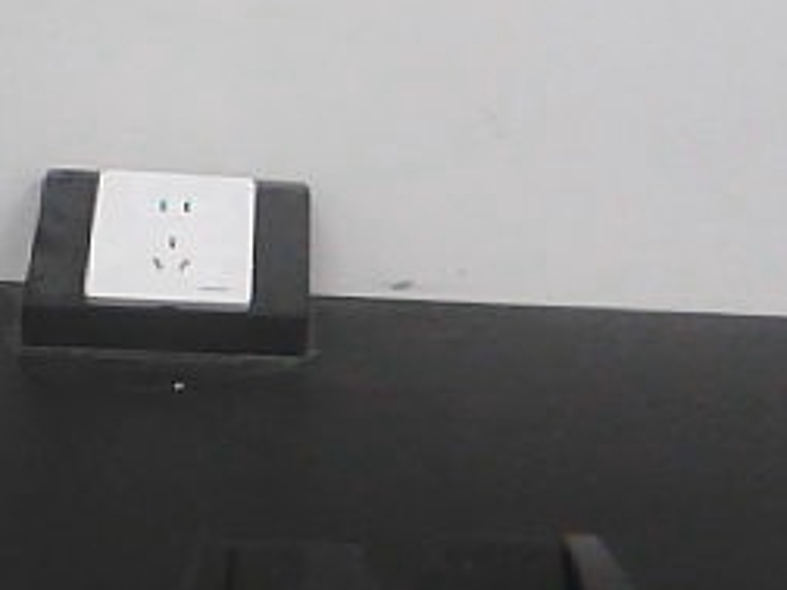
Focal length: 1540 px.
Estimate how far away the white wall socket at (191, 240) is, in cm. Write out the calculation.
Physical span ≈ 8.5 cm
Edges: (91, 235), (253, 244)
Span in the image = sqrt((253 - 91)^2 + (244 - 235)^2) = 162 px
Distance = focal length * physical span / span in the image = 1540 * 8.5 / 162 = 80.8 cm
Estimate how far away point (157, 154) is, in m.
0.845
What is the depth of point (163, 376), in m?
0.760
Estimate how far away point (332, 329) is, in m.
0.831
